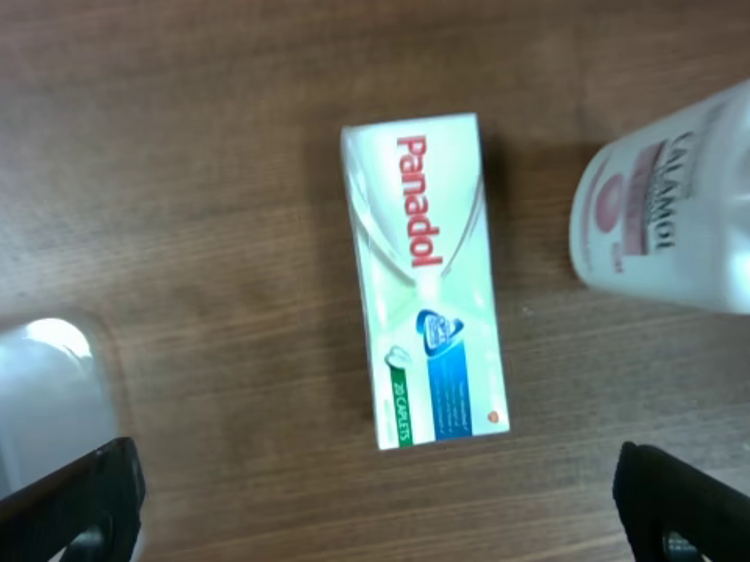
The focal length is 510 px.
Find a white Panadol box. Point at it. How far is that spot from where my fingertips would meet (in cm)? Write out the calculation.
Where the fingertips would meet: pixel (391, 465), depth ≈ 9.5 cm
White Panadol box: pixel (413, 158), depth ≈ 18.8 cm
Ahead = object depth - fingertip depth = 18.8 - 9.5 = 9.3 cm
Right of the fingertips ≈ 0.8 cm
Down from the fingertips ≈ -8.0 cm
Distance = √(ahead² + right² + down²) = √(9.3² + 0.8² + (-8.0)²) = 12.3 cm
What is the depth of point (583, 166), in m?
0.22
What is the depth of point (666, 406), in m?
0.23
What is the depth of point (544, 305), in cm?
21.9
